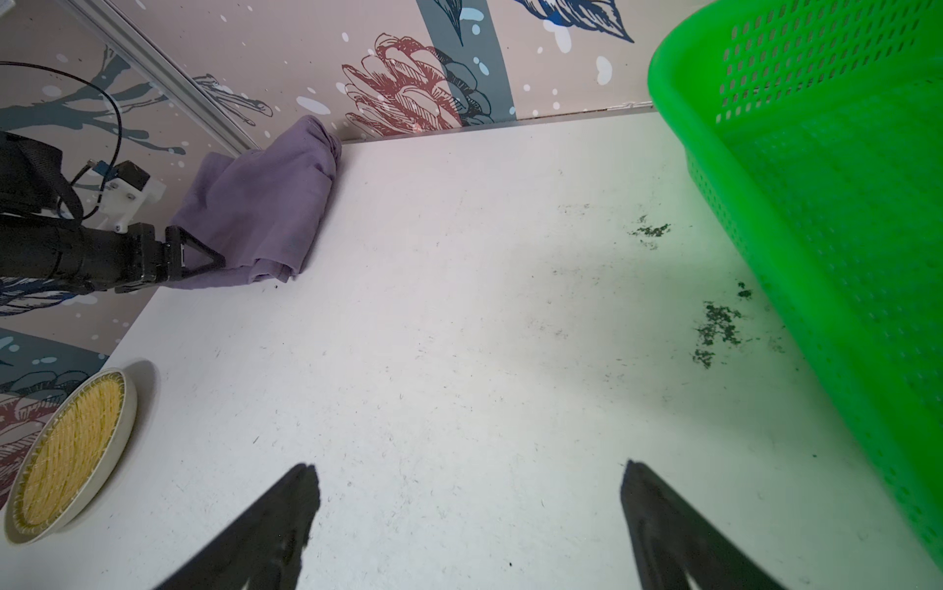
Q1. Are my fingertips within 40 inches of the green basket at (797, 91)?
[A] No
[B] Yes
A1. B

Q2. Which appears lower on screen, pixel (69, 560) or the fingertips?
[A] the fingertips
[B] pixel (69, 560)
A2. B

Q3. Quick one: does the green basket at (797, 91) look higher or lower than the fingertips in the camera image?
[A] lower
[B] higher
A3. B

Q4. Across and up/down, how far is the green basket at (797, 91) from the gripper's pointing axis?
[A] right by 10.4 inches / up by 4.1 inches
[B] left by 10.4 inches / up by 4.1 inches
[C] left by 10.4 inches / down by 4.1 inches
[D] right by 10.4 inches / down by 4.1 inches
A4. A

